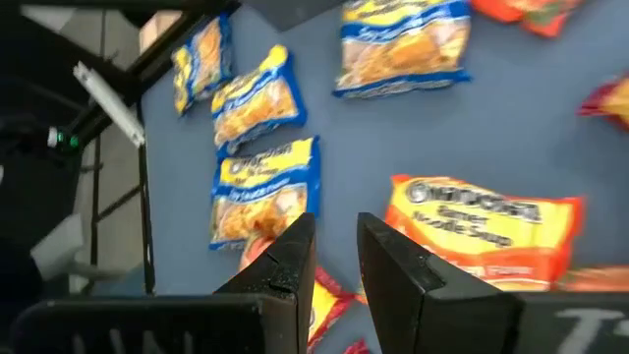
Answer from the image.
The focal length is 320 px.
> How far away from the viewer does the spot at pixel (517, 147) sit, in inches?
9.9 inches, roughly.
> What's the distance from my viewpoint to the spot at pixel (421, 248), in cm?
Depth: 7.8 centimeters.
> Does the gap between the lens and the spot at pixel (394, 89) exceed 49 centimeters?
No
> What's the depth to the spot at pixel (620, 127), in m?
Close to 0.221 meters.
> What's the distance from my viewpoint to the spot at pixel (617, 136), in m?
The spot at pixel (617, 136) sits about 0.221 meters away.
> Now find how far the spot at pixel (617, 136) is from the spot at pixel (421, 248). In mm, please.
Around 239 millimeters.
